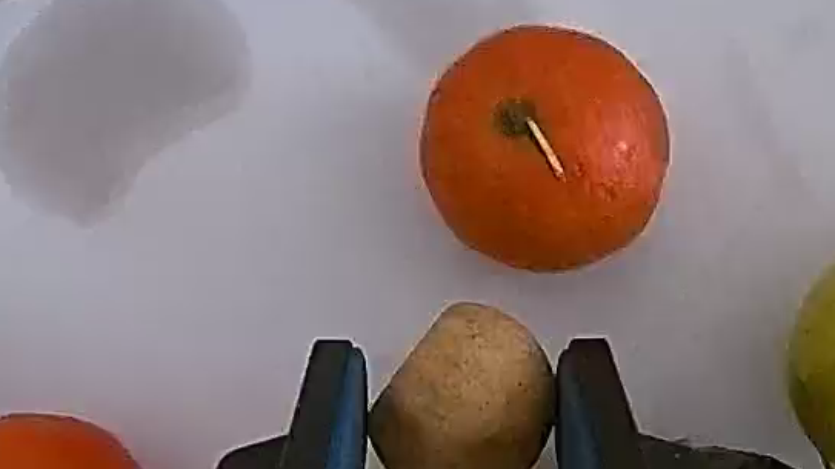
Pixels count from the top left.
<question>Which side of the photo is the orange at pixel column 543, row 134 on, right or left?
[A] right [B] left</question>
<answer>A</answer>
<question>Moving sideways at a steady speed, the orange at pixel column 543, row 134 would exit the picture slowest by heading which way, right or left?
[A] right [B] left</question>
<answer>B</answer>
